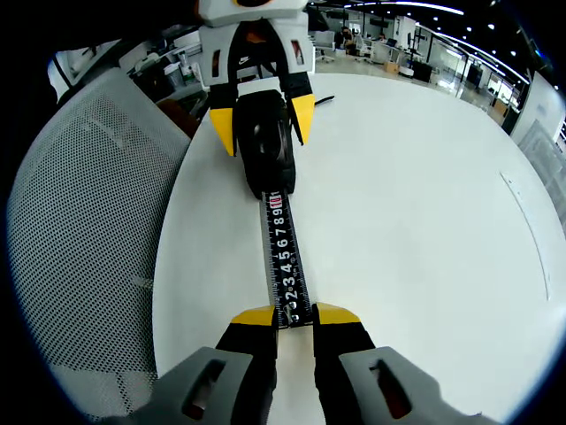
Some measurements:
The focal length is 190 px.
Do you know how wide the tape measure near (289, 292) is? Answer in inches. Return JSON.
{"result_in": 0.9}

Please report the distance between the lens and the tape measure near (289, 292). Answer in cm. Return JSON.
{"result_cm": 11.9}

